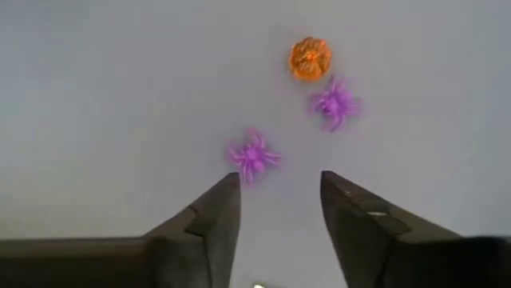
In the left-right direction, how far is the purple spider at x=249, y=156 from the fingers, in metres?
left 0.014
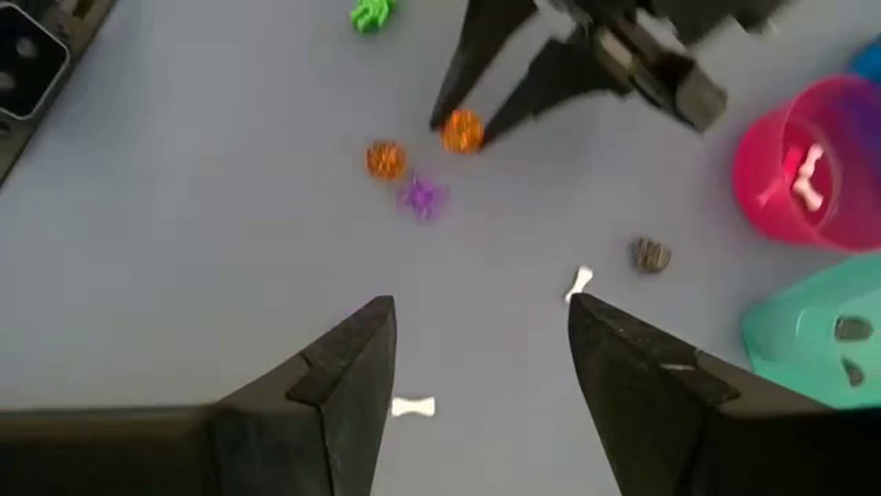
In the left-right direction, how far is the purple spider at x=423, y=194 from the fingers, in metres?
left 0.021
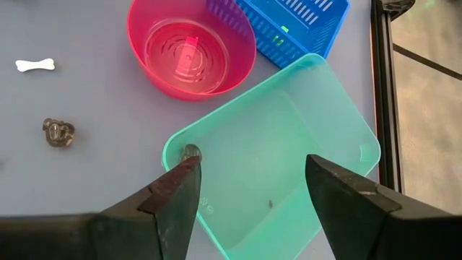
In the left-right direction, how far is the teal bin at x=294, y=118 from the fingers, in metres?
right 0.067
